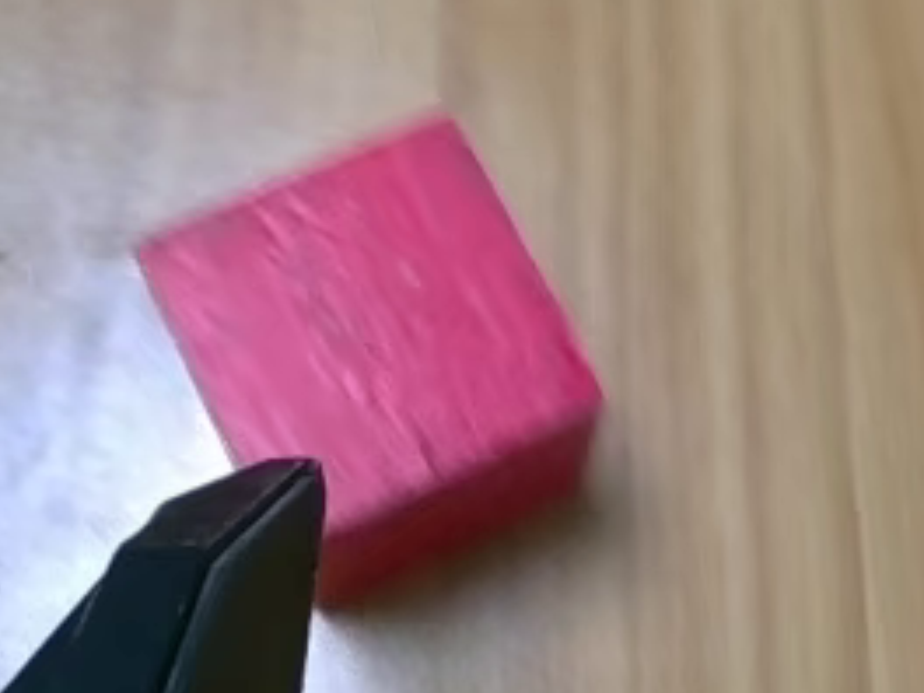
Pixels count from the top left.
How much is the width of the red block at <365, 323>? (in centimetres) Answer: 3.7 cm
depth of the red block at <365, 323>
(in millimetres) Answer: 146 mm
